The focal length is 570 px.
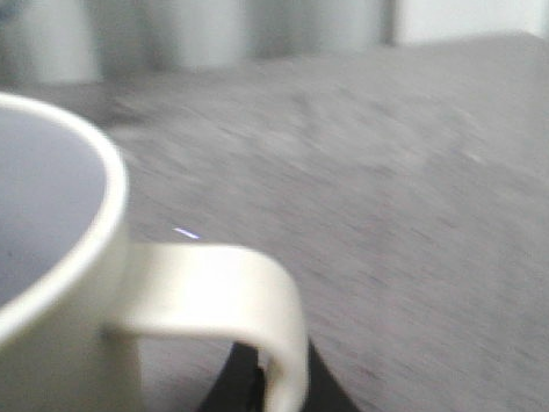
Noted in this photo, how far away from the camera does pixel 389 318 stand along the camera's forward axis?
226mm

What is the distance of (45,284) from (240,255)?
3.1 centimetres

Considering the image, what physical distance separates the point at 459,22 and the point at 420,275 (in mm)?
351

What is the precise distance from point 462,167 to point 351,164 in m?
0.064

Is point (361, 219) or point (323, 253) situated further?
point (361, 219)

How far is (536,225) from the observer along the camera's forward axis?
0.282m

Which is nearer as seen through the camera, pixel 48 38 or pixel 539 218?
pixel 539 218

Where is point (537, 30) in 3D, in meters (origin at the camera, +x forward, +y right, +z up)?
(0.534, 0.240, 0.159)

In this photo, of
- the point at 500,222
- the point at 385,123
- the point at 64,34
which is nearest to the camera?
the point at 500,222

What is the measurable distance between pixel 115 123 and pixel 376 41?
0.851 ft

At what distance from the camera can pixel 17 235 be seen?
0.111 meters

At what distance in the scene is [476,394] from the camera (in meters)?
0.193

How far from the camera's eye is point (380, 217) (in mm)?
290

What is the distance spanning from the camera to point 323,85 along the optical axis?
465 millimetres

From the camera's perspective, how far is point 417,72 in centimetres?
48.3

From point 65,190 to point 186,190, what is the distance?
217 mm

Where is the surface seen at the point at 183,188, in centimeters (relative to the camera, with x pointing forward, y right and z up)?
(32.1, -5.1, 1.0)

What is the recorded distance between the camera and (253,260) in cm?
8.7

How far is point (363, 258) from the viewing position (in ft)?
0.856

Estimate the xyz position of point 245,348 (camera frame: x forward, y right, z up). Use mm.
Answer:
(103, -5, -26)

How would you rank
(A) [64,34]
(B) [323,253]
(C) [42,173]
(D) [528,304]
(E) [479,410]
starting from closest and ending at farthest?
(C) [42,173] < (E) [479,410] < (D) [528,304] < (B) [323,253] < (A) [64,34]

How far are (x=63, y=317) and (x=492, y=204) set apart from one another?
0.892 ft

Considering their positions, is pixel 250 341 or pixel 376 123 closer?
pixel 250 341
